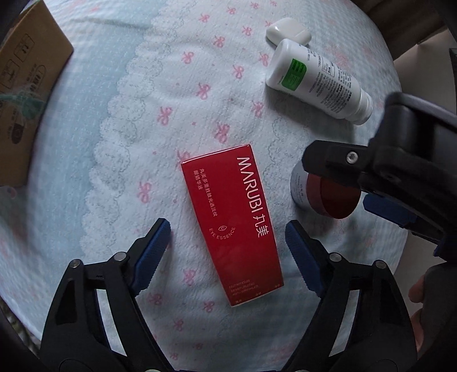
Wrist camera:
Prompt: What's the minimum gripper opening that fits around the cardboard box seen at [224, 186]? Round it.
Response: about 4 cm

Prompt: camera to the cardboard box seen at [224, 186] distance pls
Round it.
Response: about 9 cm

